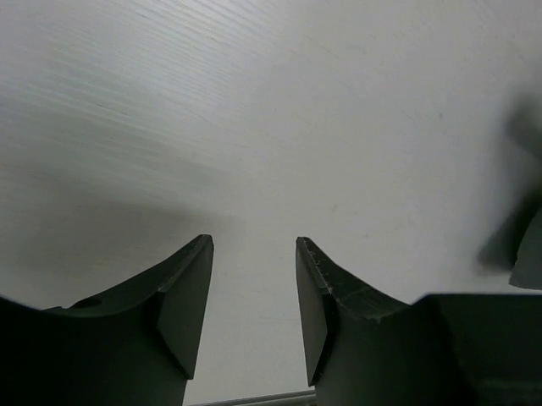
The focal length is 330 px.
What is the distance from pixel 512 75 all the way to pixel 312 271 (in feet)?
1.059

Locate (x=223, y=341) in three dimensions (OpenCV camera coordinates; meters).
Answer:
(-0.033, 0.107, 0.263)

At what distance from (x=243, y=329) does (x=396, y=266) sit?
0.169 metres

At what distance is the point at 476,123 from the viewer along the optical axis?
30.3 cm

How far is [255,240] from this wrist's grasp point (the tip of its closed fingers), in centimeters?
9.1

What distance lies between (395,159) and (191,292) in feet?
0.714

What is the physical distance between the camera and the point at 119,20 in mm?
154

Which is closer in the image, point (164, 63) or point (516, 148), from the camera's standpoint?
point (164, 63)

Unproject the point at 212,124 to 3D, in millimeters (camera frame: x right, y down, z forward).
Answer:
(-30, -47, 193)

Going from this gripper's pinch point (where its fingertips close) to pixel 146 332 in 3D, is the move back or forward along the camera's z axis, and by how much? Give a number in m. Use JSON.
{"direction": "back", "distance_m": 0.075}

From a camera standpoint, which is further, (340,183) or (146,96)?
(340,183)

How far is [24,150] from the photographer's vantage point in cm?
15.6

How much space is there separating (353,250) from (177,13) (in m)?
0.224

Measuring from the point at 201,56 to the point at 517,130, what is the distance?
1.104 feet

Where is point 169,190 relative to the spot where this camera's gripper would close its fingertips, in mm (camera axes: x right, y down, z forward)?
(-51, -26, 47)

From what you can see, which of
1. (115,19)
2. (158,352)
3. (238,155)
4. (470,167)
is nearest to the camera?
(158,352)

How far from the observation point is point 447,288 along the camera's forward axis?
0.405 m

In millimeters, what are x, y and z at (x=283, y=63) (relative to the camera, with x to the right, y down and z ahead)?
(11, -86, 199)

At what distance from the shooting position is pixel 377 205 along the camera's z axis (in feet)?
0.935

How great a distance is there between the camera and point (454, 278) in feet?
1.327

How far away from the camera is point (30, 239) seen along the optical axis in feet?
0.561

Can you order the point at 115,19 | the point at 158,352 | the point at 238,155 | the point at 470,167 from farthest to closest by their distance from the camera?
the point at 470,167 → the point at 238,155 → the point at 115,19 → the point at 158,352

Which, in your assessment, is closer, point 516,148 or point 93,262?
point 93,262

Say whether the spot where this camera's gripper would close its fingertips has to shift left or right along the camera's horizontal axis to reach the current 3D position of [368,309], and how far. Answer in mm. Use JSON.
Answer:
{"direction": "right", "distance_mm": 27}

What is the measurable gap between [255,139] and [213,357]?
0.577 feet

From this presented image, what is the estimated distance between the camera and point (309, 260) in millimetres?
112

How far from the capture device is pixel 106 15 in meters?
0.151
